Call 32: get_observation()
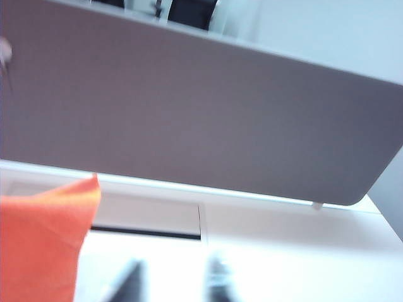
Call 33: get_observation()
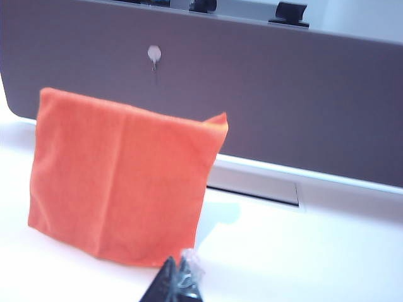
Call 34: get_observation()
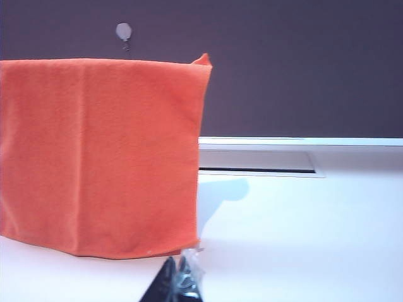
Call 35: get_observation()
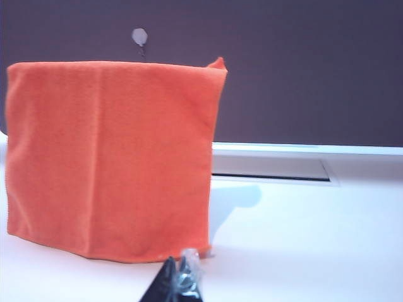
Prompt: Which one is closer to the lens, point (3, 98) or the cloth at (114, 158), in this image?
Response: cloth at (114, 158)

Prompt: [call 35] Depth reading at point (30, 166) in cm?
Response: 38.4

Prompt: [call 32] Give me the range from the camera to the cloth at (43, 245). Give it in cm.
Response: 30.9

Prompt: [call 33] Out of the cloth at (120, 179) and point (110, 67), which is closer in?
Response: cloth at (120, 179)

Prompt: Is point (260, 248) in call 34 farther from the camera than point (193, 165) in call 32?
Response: No

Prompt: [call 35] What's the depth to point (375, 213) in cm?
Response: 42.3

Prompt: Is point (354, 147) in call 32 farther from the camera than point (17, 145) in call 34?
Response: Yes

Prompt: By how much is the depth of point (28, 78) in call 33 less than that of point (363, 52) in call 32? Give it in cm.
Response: 28.9

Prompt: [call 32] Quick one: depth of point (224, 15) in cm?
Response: 234.4

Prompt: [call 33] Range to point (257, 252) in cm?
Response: 49.9

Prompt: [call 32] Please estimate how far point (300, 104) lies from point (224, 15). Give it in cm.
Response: 206.8

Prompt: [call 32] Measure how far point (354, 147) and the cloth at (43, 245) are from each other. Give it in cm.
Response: 59.2

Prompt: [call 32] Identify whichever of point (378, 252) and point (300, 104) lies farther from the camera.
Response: point (378, 252)

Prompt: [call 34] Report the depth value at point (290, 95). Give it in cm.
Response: 59.7

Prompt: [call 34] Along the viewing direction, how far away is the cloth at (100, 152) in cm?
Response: 34.8

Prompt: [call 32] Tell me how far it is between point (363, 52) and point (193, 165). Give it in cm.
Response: 83.1

